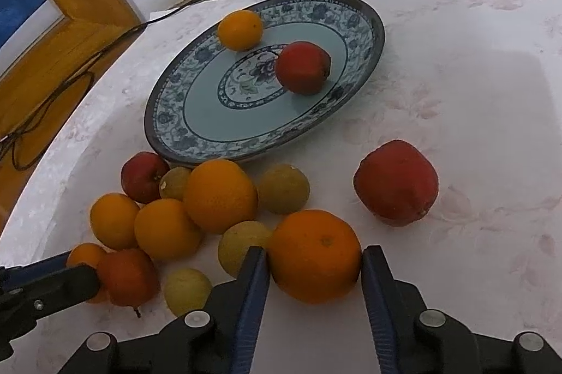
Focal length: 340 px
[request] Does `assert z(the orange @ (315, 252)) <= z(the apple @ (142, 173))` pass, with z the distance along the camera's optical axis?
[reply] Yes
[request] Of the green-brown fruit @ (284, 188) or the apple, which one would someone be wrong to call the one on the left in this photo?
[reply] The green-brown fruit
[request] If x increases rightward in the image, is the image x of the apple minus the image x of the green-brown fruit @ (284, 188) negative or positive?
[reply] Negative
